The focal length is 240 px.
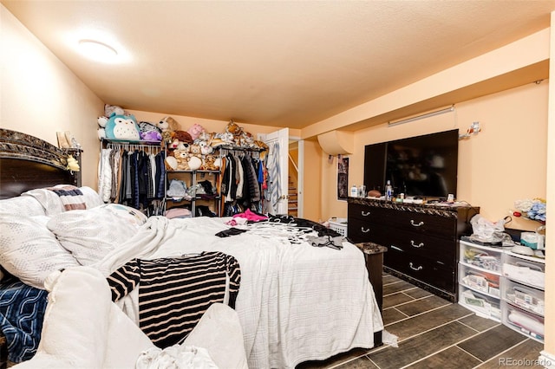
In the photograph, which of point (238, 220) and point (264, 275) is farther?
point (238, 220)

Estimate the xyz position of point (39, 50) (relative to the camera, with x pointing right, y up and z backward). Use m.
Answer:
(-1.83, 1.03, -1.80)

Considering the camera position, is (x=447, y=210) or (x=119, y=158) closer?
(x=447, y=210)

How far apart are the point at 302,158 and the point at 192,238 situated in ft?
10.7

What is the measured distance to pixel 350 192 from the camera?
156 inches

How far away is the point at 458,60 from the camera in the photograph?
2109 mm

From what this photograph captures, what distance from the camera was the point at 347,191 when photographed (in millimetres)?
4254

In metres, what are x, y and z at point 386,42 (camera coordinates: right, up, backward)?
(0.85, 1.11, -1.85)

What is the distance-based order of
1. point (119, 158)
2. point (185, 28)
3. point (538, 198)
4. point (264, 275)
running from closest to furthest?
1. point (264, 275)
2. point (185, 28)
3. point (538, 198)
4. point (119, 158)

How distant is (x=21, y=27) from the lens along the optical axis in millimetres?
1617

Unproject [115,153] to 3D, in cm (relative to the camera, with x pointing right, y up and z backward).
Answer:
(-223, 42, -324)

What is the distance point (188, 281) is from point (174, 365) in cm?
50

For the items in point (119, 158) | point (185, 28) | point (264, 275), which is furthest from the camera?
point (119, 158)

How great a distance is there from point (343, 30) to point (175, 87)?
1.99 metres

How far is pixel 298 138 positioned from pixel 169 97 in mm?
2555

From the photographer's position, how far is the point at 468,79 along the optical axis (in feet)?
7.00

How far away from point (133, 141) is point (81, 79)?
995mm

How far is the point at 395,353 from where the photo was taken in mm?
1602

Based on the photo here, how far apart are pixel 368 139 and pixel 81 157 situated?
12.5ft

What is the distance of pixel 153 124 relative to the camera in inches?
145

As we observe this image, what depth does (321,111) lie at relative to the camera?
3607mm

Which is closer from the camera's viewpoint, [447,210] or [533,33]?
[533,33]

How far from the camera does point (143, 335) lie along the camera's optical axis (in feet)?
2.95
